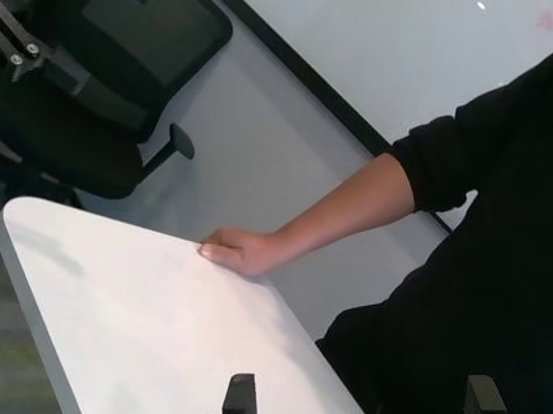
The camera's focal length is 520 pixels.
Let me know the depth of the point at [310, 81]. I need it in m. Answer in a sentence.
The distance from the camera to the point at [310, 81] is 1.69m.
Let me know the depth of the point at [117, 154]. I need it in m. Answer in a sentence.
The distance from the camera to the point at [117, 154] is 1.75m.
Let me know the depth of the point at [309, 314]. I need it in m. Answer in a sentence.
The distance from the camera to the point at [309, 314] is 1.52m.
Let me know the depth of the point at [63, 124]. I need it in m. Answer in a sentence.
The distance from the camera to the point at [63, 124] is 1.62m.
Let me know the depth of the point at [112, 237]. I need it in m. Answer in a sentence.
The distance from the camera to the point at [112, 237] is 0.52m.
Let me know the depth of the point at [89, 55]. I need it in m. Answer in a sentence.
The distance from the camera to the point at [89, 55] is 1.87m.
